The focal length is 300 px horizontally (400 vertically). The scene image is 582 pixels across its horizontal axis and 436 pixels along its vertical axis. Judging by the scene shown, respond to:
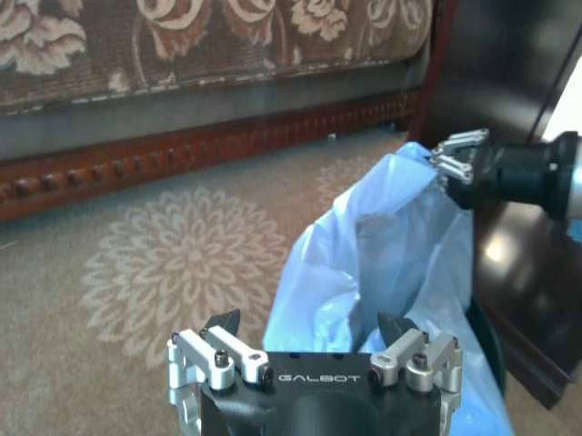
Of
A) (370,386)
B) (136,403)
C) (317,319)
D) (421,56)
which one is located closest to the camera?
(370,386)

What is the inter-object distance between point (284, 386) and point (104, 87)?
0.556 meters

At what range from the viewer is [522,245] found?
55.8 cm

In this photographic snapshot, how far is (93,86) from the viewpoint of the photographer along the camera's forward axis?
1.637ft

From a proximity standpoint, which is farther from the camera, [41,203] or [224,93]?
[224,93]

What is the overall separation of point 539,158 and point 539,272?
328 millimetres

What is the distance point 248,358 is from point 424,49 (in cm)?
125.0

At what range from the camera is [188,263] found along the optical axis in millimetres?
668

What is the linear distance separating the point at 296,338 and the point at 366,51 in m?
0.796

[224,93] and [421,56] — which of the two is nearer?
[224,93]

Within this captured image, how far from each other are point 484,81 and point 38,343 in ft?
2.911

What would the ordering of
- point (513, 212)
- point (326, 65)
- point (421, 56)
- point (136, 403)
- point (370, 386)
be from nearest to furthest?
point (370, 386)
point (136, 403)
point (513, 212)
point (326, 65)
point (421, 56)

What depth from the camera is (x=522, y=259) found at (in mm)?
560

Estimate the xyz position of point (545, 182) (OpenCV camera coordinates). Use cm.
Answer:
(25.6, -3.0, 30.1)

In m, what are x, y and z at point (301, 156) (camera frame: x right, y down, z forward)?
(0.022, -0.175, 1.071)

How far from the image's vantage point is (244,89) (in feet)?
2.537

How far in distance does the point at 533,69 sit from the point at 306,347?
56.4 cm

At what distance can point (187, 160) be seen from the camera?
74.2 centimetres

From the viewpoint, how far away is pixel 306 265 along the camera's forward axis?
0.274 meters

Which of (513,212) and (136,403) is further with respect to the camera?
(513,212)

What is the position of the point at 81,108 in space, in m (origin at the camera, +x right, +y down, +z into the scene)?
(-0.415, -0.164, 0.570)

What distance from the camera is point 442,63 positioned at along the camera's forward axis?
2.034ft

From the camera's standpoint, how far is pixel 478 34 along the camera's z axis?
56.8 cm
